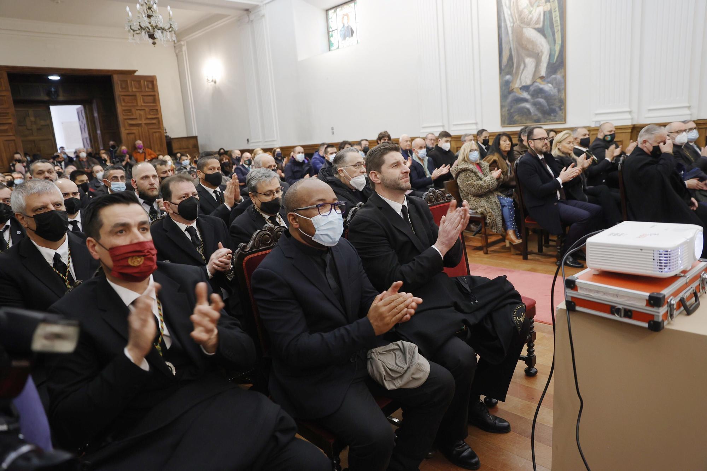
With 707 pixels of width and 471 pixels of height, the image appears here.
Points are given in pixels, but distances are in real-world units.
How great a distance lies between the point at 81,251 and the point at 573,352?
7.63 ft

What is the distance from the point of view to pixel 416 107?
9.66m

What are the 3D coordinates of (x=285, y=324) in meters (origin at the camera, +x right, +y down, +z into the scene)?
(-0.26, 0.35, 1.77)

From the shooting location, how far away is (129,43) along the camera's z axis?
47.6ft

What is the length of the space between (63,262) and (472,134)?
758 centimetres

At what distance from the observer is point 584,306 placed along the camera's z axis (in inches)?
62.1

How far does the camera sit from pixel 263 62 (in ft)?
40.9

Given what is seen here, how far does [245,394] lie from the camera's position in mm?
1630

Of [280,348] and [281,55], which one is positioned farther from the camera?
[281,55]

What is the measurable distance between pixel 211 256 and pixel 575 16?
23.7 feet

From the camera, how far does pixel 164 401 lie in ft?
4.93

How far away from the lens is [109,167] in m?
4.64

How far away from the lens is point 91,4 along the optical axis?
12.1 metres

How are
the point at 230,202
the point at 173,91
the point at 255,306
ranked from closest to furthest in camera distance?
the point at 255,306
the point at 230,202
the point at 173,91

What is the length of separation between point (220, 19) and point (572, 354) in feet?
46.9

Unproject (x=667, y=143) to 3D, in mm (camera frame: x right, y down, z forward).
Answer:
(2960, -863, 4305)

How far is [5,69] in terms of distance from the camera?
40.3 feet

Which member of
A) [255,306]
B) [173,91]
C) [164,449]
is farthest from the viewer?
[173,91]

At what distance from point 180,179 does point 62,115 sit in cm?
1485

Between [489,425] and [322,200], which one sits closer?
[322,200]

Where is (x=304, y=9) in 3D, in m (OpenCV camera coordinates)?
(-1.20, -5.60, 11.32)

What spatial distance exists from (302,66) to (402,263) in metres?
10.6

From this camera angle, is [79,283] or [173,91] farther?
[173,91]
